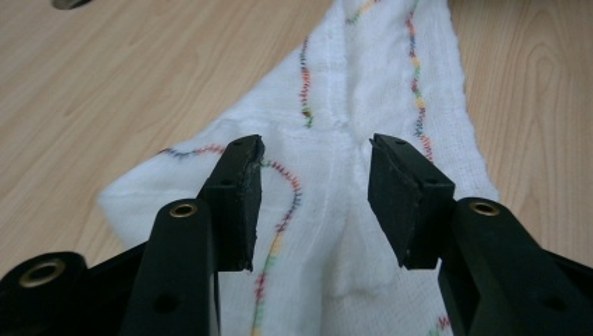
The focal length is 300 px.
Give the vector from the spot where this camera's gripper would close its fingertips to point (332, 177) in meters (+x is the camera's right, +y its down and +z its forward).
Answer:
(0.010, 0.003, 0.058)

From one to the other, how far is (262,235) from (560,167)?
16.6 centimetres

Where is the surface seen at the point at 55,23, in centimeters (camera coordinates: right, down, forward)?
(-21.7, -13.0, 27.0)

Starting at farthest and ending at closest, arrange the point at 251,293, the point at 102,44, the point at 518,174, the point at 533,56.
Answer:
the point at 102,44, the point at 533,56, the point at 518,174, the point at 251,293

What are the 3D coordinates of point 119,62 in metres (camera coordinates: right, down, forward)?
(-0.139, -0.083, 0.237)

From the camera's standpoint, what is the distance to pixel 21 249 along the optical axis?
0.17 m

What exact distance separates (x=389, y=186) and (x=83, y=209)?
177 mm

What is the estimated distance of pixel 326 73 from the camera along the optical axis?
0.661 feet

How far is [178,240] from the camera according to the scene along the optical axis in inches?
2.51

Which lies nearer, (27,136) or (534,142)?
(534,142)

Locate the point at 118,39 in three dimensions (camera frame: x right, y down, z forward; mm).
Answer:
(-149, -107, 251)

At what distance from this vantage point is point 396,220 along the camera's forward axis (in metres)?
0.09

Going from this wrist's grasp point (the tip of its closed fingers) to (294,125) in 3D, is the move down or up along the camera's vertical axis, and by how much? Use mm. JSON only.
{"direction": "up", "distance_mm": 28}

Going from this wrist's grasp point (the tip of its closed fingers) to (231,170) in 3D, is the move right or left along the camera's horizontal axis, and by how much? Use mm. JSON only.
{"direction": "left", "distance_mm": 28}

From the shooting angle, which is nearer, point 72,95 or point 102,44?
point 72,95

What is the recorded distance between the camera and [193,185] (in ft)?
0.57

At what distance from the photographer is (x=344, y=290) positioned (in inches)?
5.64

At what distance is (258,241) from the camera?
15.3cm

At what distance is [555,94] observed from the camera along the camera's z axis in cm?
18.9

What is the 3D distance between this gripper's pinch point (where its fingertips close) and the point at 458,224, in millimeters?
51

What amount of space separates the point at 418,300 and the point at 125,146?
0.19 m

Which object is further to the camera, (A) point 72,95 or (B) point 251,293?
(A) point 72,95

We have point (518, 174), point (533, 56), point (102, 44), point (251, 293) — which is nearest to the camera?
point (251, 293)

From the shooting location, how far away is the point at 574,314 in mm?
46

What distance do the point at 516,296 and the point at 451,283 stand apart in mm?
23

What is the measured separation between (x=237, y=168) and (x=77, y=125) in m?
0.18

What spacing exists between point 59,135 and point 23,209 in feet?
0.18
